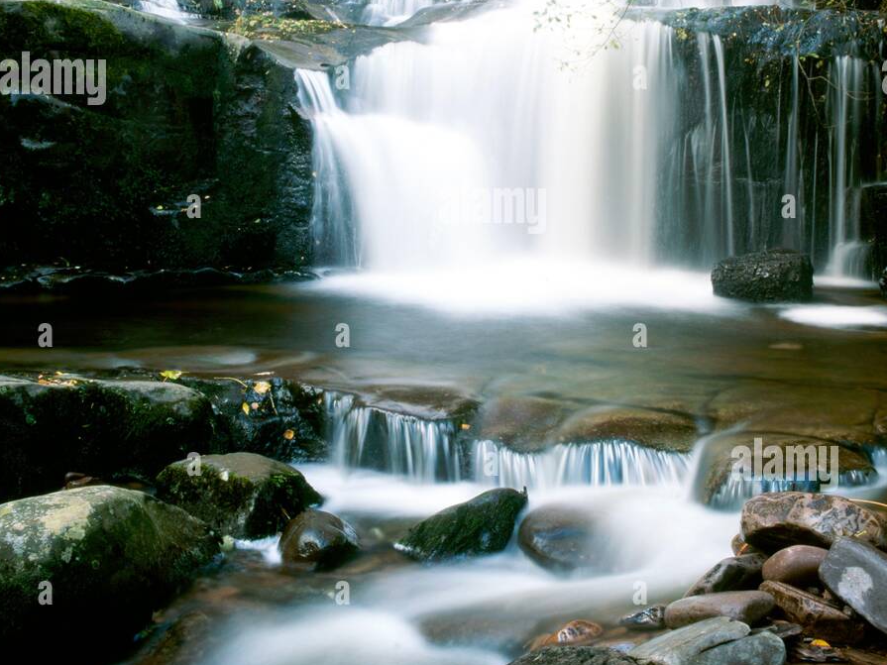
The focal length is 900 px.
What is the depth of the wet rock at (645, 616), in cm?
462.1
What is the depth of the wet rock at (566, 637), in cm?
455.5
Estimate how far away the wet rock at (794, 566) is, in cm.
464.8
